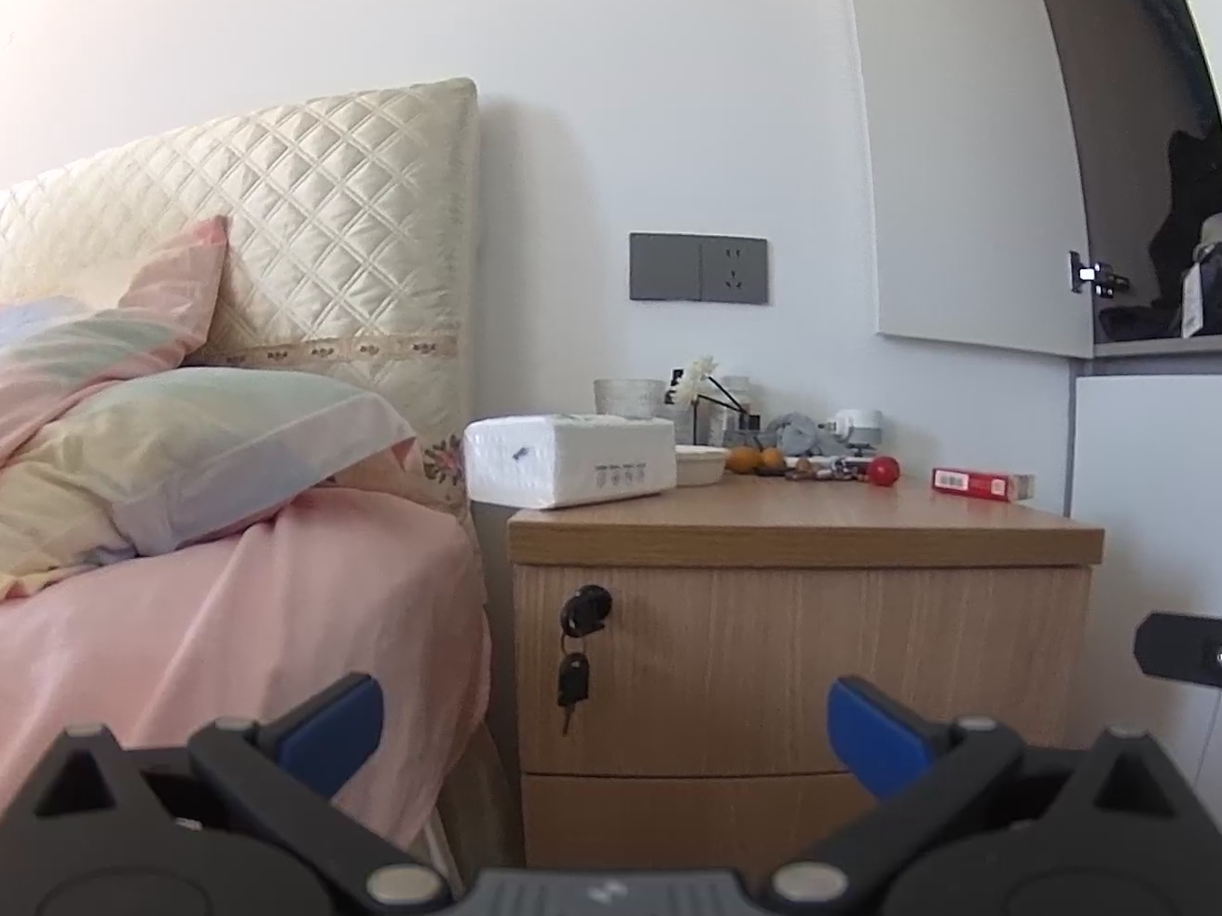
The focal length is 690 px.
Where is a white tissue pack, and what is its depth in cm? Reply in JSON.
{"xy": [542, 461], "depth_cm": 44.4}
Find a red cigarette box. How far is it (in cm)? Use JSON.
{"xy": [1003, 486], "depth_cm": 51.9}
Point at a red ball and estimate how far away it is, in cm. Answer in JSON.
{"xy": [885, 470], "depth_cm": 62.0}
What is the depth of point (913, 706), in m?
0.419
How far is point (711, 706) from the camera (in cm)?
42.5
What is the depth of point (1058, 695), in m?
0.409
